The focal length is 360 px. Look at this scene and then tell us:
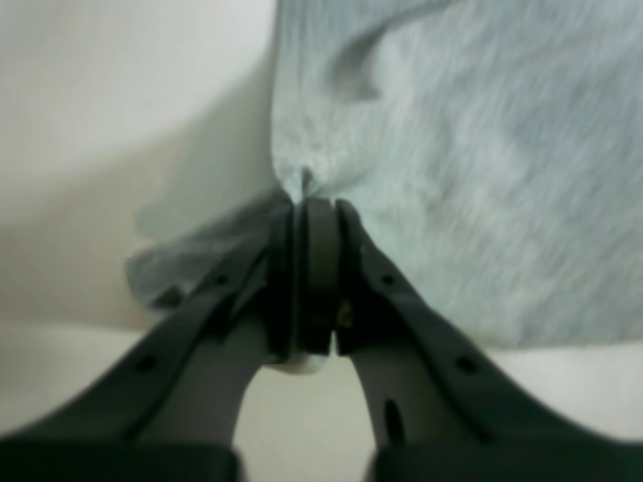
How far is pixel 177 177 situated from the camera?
212 millimetres

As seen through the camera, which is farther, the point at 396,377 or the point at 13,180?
the point at 13,180

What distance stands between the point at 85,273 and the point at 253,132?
0.131 metres

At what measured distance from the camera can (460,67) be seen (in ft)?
0.639

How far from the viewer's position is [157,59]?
0.213 m

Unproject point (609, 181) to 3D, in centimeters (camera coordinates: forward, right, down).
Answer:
(19.9, 15.4, -3.2)

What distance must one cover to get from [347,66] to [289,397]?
0.619ft

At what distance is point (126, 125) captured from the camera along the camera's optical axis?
8.37 inches

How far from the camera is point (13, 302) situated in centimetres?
21.2

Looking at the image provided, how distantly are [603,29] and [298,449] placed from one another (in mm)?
295

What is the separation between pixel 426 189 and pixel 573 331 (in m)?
0.110

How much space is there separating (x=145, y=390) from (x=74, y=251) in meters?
0.198

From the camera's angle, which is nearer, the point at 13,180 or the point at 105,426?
the point at 105,426

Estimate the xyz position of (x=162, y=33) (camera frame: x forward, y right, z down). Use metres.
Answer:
(0.214, -0.095, -0.124)

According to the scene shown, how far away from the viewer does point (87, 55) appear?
0.700 feet

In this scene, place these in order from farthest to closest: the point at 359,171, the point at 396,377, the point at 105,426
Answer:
the point at 359,171
the point at 396,377
the point at 105,426

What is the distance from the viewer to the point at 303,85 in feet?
0.652

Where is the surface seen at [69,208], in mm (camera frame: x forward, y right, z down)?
(212, -150, -19)

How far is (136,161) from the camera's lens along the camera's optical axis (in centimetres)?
21.2

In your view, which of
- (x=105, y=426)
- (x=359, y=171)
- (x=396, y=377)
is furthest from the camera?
(x=359, y=171)

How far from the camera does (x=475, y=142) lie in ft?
0.630

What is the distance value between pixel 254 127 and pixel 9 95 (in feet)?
0.496

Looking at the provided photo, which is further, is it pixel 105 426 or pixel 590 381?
pixel 590 381
